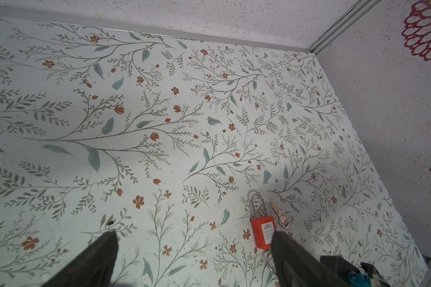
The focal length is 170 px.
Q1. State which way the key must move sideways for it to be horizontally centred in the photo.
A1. left

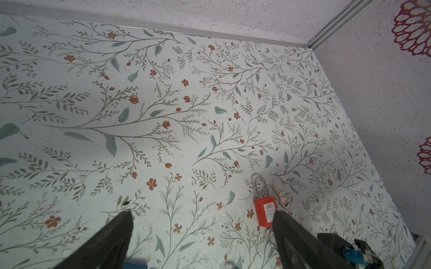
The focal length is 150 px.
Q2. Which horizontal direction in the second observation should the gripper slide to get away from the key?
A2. left

